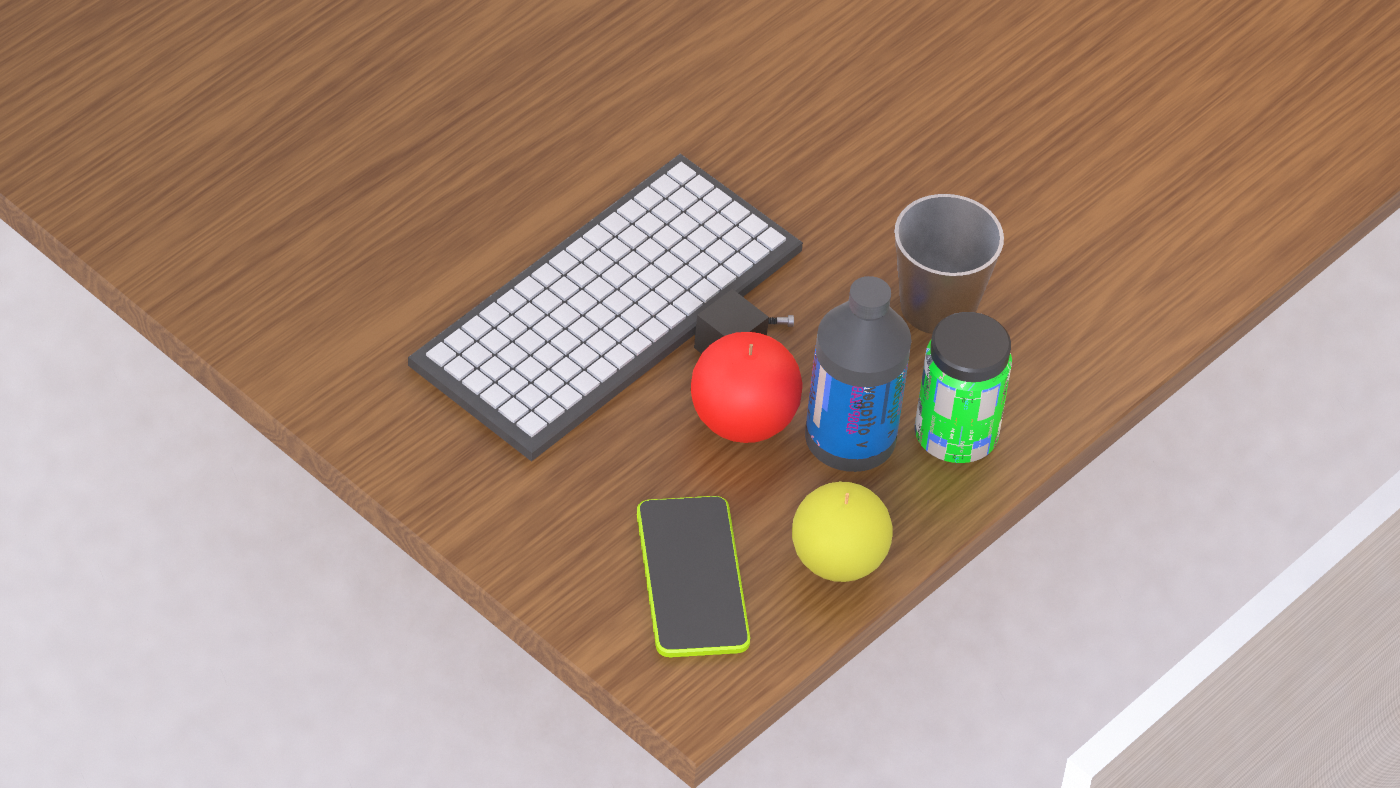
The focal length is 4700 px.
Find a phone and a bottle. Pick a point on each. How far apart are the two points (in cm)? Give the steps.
Phone: at (693, 576), depth ≈ 342.3 cm
Bottle: at (858, 380), depth ≈ 342.5 cm
Offset in the image plane ≈ 18.7 cm
Depth offset = 342.5 - 342.3 = 0.2 cm
Distance = √(offset in the image plane² + depth offset²) = √(18.7² + 0.2²) = 18.7 cm
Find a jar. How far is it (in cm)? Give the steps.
Location: (963, 387)
Edges: (922, 380), (1005, 394)
Size in pixels = √((1005 - 922)² + (394 - 380)²) = 84 px
Real size ≈ 6.3 cm
Distance from the camera = focal length × real size / size in pixels = 4700 × 6.3 / 84 = 352.5 cm
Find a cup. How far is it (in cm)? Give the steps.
Location: (944, 257)
Edges: (945, 194), (955, 312)
Size in pixels = √((955 - 945)² + (312 - 194)²) = 118 px
Real size ≈ 9.3 cm
Distance from the camera = focal length × real size / size in pixels = 4700 × 9.3 / 118 = 370.4 cm
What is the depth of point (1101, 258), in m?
3.659
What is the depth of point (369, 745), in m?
4.081
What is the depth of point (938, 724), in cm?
413.5
